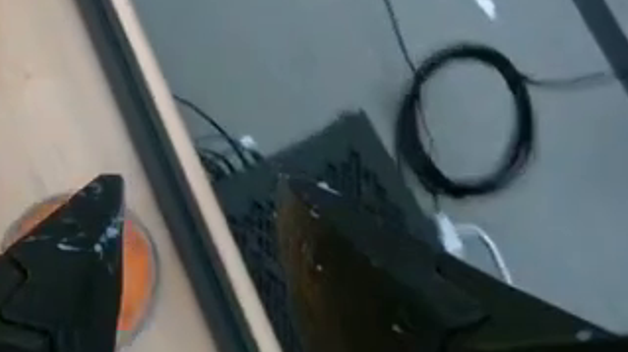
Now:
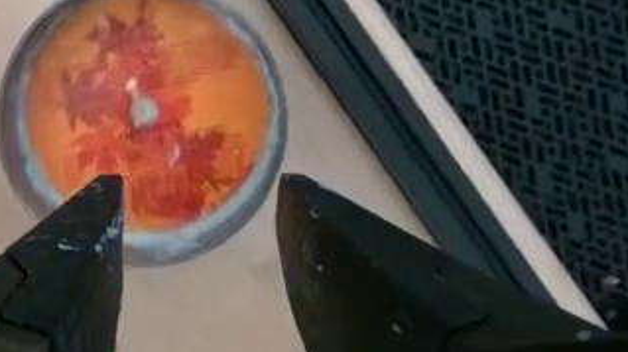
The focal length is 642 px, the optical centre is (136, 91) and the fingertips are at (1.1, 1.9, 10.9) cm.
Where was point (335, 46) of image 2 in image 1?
[201, 263]
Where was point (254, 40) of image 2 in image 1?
[152, 245]
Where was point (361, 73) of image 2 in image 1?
[214, 285]
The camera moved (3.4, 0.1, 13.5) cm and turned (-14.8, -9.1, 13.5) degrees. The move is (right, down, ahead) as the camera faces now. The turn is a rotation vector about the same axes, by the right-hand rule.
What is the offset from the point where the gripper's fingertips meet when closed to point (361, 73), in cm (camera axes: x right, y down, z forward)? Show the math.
Match in image 1: (214, 285)
Lens distortion: small, but there's too little parallax to triangulate reliably
Estimated depth ≈ 23.3 cm
Right of the camera = (x - centre x) × depth / focal length = (361 - 136) × 23.3 / 642 = 8.2 cm
Down from the camera = (y - centre y) × depth / focal length = (73 - 91) × 23.3 / 642 = -0.7 cm
From the fingertips = (right, down, depth) - fingertips = (8.2, -0.7, 23.3) - (1.1, 1.9, 10.9) = (7.1, -2.6, 12.4) cm
Between the fingers? no
